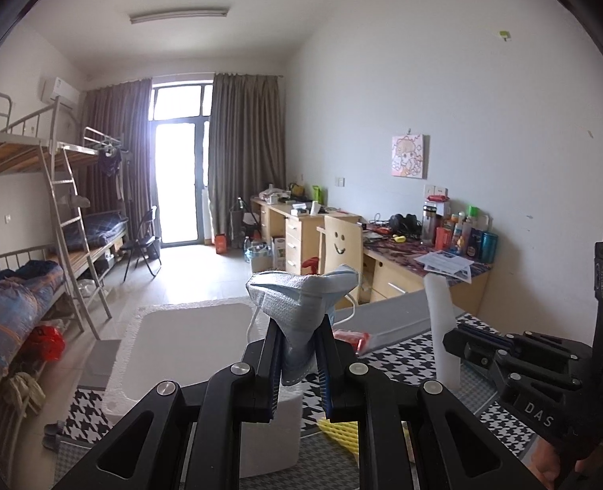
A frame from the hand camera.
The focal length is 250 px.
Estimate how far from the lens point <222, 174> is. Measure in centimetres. 343 cm
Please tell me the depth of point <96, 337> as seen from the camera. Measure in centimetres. 123 cm
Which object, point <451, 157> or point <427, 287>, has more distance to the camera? point <451, 157>
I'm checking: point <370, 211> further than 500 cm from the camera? no
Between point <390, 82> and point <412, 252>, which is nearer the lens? point <412, 252>
